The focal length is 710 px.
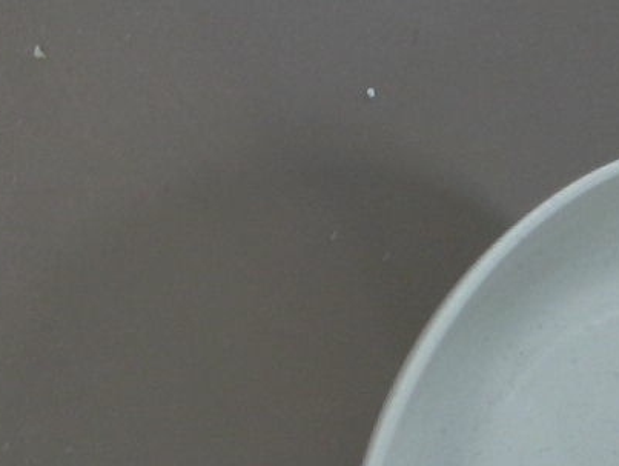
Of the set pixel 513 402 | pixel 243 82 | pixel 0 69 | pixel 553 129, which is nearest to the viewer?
pixel 513 402

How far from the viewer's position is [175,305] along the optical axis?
274mm

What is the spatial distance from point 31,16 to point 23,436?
0.512ft

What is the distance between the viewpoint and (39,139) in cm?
26.6

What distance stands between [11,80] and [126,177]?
55mm

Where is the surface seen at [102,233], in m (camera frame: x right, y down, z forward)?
(-0.078, 0.000, 0.269)

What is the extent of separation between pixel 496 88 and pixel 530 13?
0.134 feet

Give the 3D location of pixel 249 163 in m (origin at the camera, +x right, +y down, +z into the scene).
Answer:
(-0.024, -0.028, 0.287)

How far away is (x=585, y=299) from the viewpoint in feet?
0.70

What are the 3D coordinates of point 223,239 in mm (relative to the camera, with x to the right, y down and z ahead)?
(-34, 2, 281)

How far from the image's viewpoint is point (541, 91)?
1.069 feet

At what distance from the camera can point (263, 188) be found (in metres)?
0.29

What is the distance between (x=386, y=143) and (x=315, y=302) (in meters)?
0.07

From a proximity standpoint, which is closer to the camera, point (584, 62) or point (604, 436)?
point (604, 436)

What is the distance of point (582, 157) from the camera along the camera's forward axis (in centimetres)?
32.9

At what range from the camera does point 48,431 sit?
0.26 meters

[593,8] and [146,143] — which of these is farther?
[593,8]

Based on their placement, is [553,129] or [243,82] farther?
[553,129]

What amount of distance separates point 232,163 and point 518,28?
147mm

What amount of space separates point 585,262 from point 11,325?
0.643ft

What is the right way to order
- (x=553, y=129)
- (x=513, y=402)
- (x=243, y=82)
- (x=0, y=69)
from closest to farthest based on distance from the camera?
1. (x=513, y=402)
2. (x=0, y=69)
3. (x=243, y=82)
4. (x=553, y=129)

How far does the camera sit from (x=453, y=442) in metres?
0.20

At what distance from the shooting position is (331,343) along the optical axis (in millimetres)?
289
